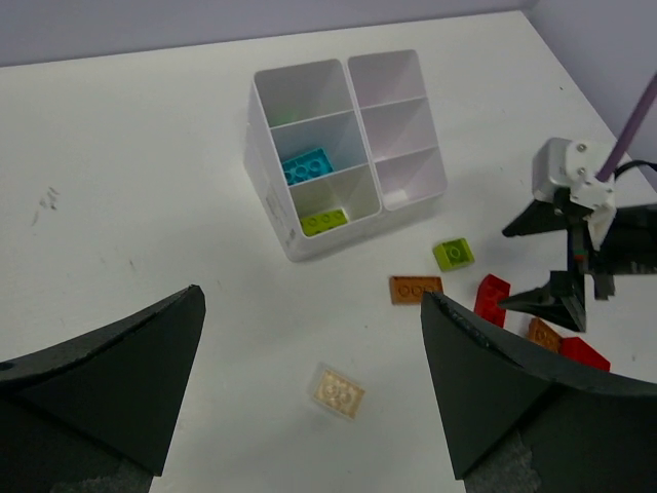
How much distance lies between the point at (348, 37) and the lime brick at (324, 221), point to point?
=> 33.2 centimeters
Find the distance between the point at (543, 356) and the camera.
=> 8.5 centimeters
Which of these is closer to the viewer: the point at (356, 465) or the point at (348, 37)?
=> the point at (356, 465)
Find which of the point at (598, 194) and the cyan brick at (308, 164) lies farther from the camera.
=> the cyan brick at (308, 164)
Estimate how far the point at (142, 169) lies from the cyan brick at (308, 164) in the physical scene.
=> 18.2 centimeters
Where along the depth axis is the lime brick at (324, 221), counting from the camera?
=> 44.9 centimeters
